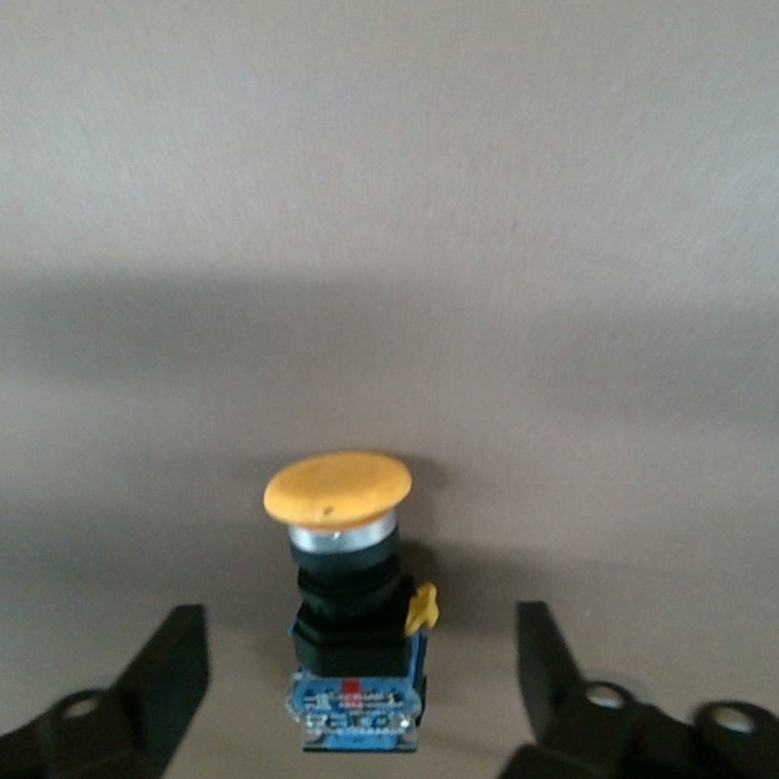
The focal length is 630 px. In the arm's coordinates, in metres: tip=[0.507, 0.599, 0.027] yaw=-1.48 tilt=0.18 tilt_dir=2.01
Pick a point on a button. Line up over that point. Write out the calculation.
Button: pixel (346, 602)
Spot straight below the gripper: (361, 620)
Error right in the image ≈ -0.002 m
Error up in the image ≈ 0.007 m
Image right, in the arm's axes = (cos(yaw), sin(yaw)) = (cos(-1.48), sin(-1.48)) = (0.091, -0.996)
Image up, in the arm's axes = (-sin(yaw), cos(yaw)) = (0.996, 0.091)
Move = error right × image right + error up × image up = -0.002 × (0.091, -0.996) + 0.007 × (0.996, 0.091) = (0.007, 0.003) m
New position = tip + move = (0.507, 0.599) + (0.007, 0.003) = (0.514, 0.602) m
Distance to move = √(0.007² + 0.003²) = 0.008 m
Lined up to begin with (within 0.02 m)? 0.008 < 0.02, so yes
